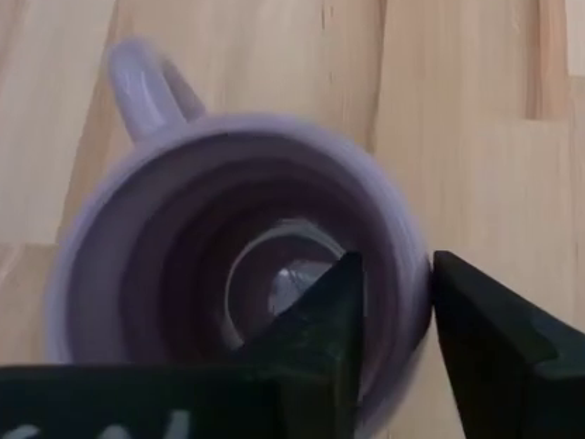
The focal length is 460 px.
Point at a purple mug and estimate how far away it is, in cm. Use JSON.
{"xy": [242, 196], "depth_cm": 12.8}
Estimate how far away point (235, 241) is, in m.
0.144
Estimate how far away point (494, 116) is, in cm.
22.0
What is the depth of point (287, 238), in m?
0.151
